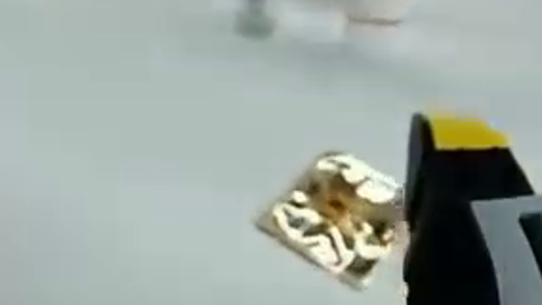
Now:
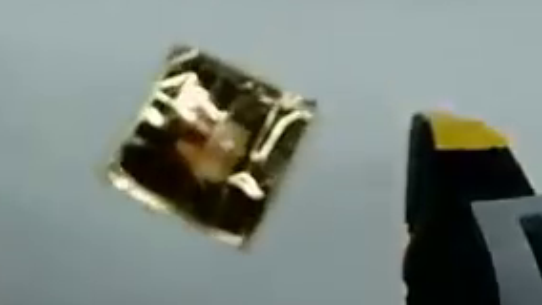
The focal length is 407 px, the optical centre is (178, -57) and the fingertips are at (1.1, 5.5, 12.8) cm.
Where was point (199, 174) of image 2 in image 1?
[333, 234]
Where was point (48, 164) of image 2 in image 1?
[206, 213]
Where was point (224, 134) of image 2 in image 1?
[355, 208]
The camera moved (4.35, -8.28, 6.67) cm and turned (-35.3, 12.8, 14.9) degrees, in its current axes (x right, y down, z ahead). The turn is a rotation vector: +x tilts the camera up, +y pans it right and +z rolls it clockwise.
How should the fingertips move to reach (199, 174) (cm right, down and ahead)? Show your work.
In image 1: (333, 234)
Lens distortion: too large to triangulate
Estimated depth ≈ 13.9 cm
Right of the camera ≈ 0.8 cm
Down from the camera ≈ 8.9 cm
From the fingertips = (right, down, depth) - fingertips = (0.8, 8.9, 13.9) - (1.1, 5.5, 12.8) = (-0.3, 3.4, 1.1) cm
Between the fingers? no
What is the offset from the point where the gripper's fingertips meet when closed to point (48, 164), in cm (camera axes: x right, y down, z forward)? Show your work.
In image 1: (206, 213)
Lens distortion: large, but it mostly cancels out here
Corrected for the turn = (206, 213) rotated by (35.3, -12.8, -14.9) degrees = (143, -70)
Parallax in y = -70 - 164 = -234 px
Pixels from centre = -70 - (-57) = -13 px
Depth = (focal length × move down - pixels from centre × move ahead) / parallax = (407 × (-8.28) - (-13) × 6.67) / (-234) = (-3369.96 - (-86.71)) / (-234) = -3283.25 / (-234) = 14.0 cm
Right of the camera ≈ -5.2 cm
Down from the camera ≈ 8.9 cm
From the fingertips = (right, down, depth) - fingertips = (-5.2, 8.9, 14.0) - (1.1, 5.5, 12.8) = (-6.3, 3.4, 1.2) cm
Between the fingers? no
